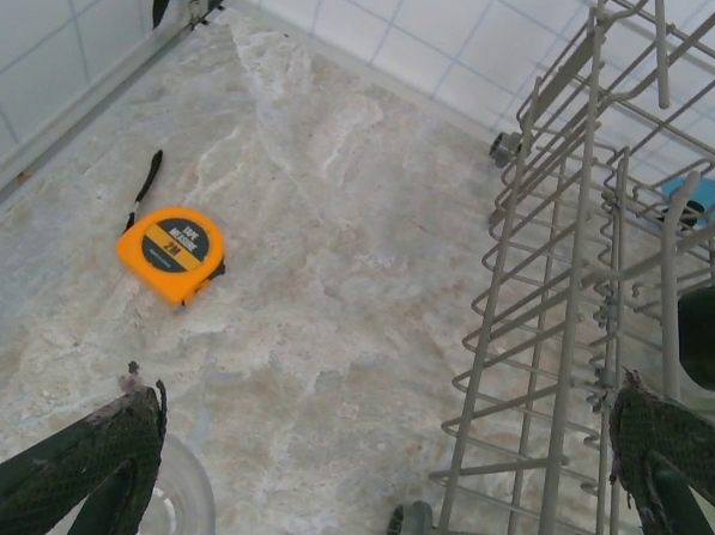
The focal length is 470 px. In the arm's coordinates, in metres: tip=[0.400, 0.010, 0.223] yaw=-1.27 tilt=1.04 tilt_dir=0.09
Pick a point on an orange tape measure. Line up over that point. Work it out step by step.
Orange tape measure: at (171, 251)
Where the gripper would land: (267, 484)
Error right in the picture ≈ -0.078 m
Error up in the picture ≈ 0.132 m
Picture right, in the arm's axes = (cos(yaw), sin(yaw)) = (cos(-1.27), sin(-1.27)) = (0.296, -0.955)
Picture up, in the arm's axes = (-sin(yaw), cos(yaw)) = (0.955, 0.296)
Move = error right · picture right + error up · picture up = -0.078 · (0.296, -0.955) + 0.132 · (0.955, 0.296) = (0.103, 0.114) m
Goal = tip + move = (0.400, 0.010) + (0.103, 0.114) = (0.503, 0.124) m
Length of the move = √(0.103² + 0.114²) = 0.154 m
Lined up before the move (within 0.02 m)? 0.154 ≥ 0.02, so no
